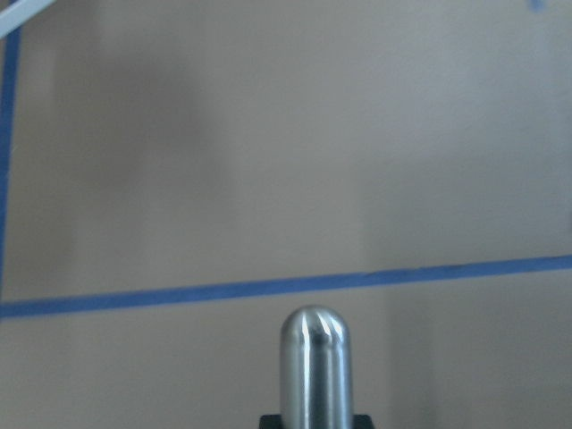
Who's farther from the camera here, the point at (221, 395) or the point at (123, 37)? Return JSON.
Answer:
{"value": "point at (123, 37)"}
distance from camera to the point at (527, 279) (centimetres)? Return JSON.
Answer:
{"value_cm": 28.2}
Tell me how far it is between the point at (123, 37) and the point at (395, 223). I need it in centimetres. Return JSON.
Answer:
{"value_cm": 22.5}
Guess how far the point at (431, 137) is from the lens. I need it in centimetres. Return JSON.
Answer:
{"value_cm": 29.6}
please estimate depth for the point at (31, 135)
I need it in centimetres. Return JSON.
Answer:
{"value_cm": 26.5}
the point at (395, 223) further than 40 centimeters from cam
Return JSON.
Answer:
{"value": false}
